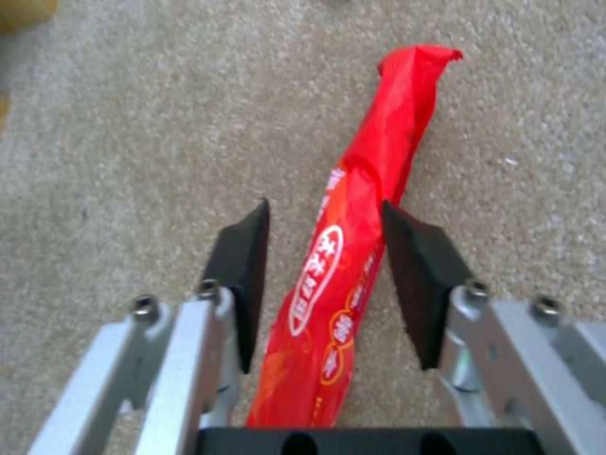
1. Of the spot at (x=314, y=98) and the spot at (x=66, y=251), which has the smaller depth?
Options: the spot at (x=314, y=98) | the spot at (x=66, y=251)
the spot at (x=314, y=98)
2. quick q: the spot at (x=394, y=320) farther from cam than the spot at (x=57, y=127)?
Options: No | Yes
No
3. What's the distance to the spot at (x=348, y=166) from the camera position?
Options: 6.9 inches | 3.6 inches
6.9 inches
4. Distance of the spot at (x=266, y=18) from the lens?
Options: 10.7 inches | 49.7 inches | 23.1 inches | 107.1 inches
10.7 inches
